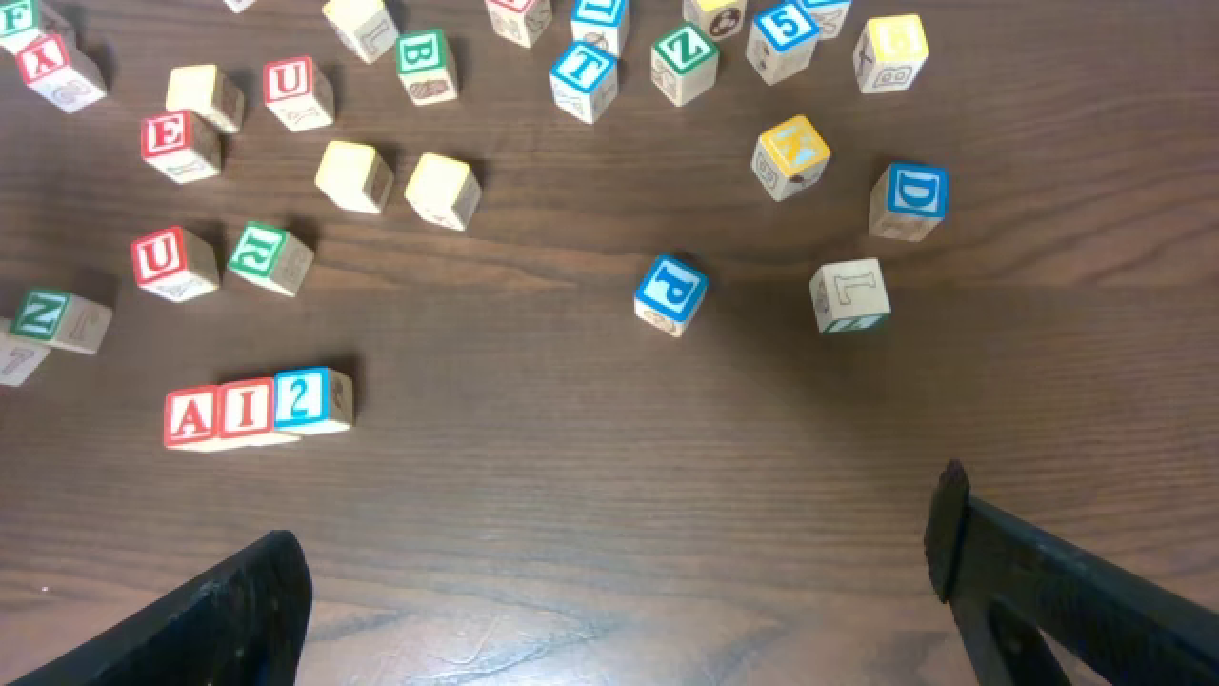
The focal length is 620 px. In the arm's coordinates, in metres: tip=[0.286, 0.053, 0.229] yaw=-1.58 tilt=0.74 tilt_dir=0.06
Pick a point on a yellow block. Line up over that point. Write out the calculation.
Yellow block: pixel (797, 149)
Going straight down, the gripper lands at: (632, 548)
Gap right in the picture ~ 0.093 m
Gap up in the picture ~ 0.211 m
Picture right, in the arm's axes = (cos(yaw), sin(yaw)) = (cos(-1.58), sin(-1.58)) = (-0.009, -1.000)
Picture up, in the arm's axes = (-sin(yaw), cos(yaw)) = (1.000, -0.009)
Move = gap right * picture right + gap up * picture up = 0.093 * (-0.009, -1.000) + 0.211 * (1.000, -0.009) = (0.210, -0.095) m
Target = tip + move = (0.286, 0.053) + (0.210, -0.095) = (0.496, -0.042) m
Length of the move = sqrt(0.210**2 + (-0.095)**2) = 0.230 m
Lined up already (within 0.02 m)? 0.230 >= 0.02, so no
